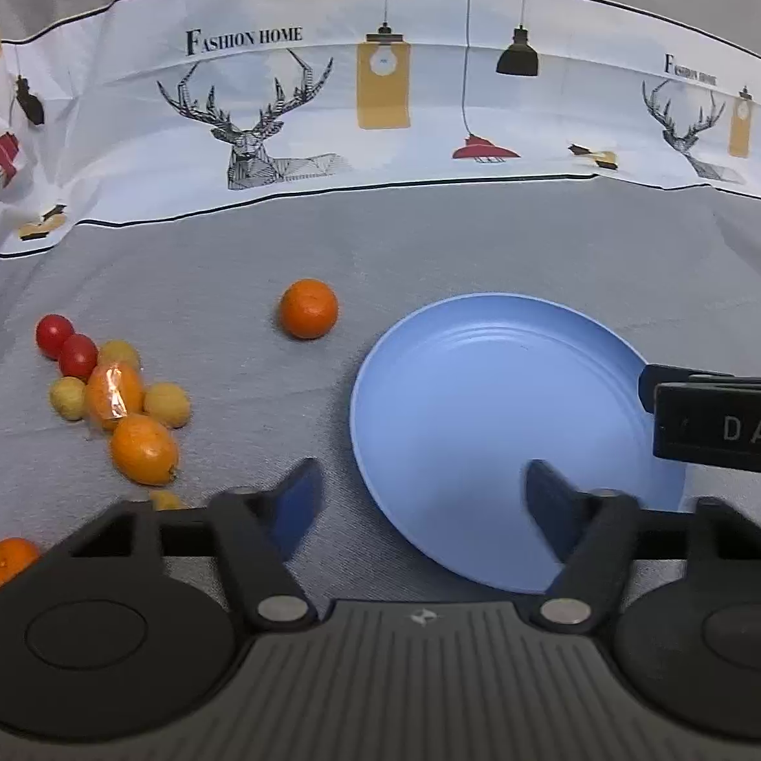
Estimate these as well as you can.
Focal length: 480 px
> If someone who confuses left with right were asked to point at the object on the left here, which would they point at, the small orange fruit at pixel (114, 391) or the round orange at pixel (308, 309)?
the round orange
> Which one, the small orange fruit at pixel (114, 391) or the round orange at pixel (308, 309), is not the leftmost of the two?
the round orange
